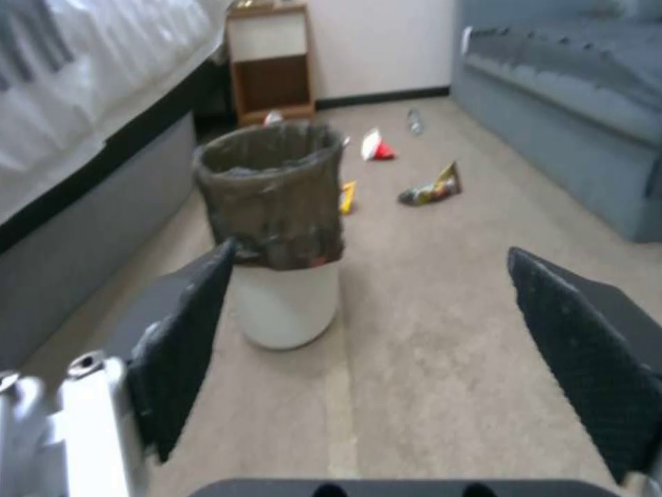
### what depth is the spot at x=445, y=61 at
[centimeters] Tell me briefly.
Roughly 189.4 cm from the viewpoint.

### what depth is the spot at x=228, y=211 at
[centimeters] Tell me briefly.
Roughly 49.7 cm from the viewpoint.

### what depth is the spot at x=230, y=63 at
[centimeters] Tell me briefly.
Roughly 159.0 cm from the viewpoint.

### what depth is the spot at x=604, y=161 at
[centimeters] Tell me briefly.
Roughly 80.8 cm from the viewpoint.

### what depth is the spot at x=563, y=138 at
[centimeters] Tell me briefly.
Roughly 95.5 cm from the viewpoint.

